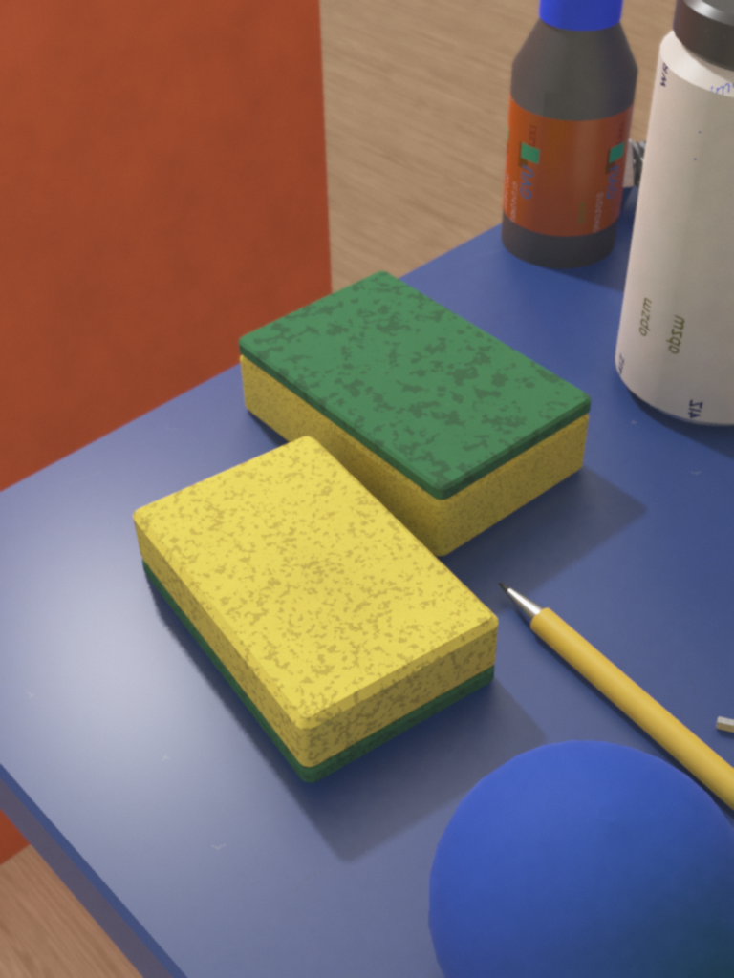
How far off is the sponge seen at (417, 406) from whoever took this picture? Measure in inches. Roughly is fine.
15

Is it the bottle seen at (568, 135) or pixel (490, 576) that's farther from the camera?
bottle seen at (568, 135)

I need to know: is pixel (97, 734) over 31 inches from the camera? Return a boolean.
false

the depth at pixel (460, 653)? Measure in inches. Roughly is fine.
13

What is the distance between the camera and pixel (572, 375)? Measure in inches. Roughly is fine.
17

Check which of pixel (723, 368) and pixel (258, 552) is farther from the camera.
pixel (723, 368)

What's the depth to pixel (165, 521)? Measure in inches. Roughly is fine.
14

